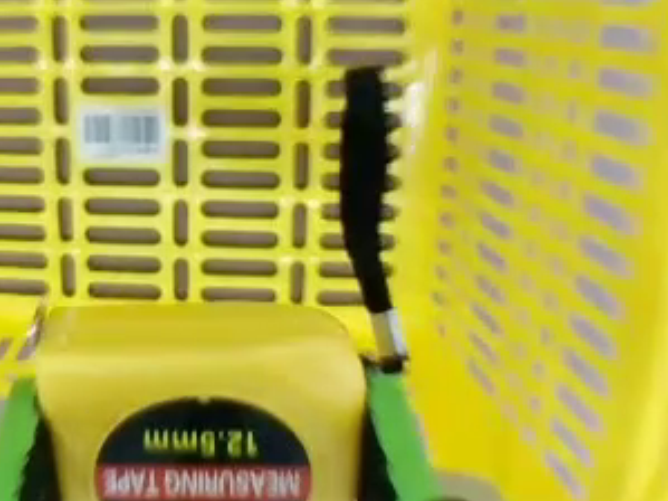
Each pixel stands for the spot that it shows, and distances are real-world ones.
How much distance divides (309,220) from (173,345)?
0.240 meters

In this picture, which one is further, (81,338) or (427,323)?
(427,323)

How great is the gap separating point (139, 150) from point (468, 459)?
0.188 metres

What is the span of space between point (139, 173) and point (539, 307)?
184mm

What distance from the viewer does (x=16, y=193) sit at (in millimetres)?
347

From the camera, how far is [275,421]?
128mm

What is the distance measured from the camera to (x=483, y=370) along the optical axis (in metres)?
0.306

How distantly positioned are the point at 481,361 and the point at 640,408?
4.28 inches

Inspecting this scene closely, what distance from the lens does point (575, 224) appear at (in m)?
0.237

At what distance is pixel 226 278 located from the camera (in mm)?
368

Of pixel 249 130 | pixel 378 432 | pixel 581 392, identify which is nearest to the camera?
pixel 378 432

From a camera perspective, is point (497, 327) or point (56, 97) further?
point (56, 97)

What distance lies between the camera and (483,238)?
0.306m

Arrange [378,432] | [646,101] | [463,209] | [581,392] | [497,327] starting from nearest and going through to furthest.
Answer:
[378,432] → [646,101] → [581,392] → [497,327] → [463,209]

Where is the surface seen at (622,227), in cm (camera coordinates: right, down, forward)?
(7.9, -0.5, 21.3)

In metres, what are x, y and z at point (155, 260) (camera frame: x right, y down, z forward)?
(-0.081, 0.005, 0.363)

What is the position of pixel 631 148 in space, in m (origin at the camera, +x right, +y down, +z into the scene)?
(0.079, -0.025, 0.205)

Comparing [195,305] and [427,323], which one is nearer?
[195,305]

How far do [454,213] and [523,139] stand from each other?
0.071 m

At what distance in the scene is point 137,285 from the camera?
0.366 m

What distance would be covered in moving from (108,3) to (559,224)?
206mm

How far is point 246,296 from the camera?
0.372 meters

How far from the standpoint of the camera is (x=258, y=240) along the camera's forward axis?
36.4 centimetres
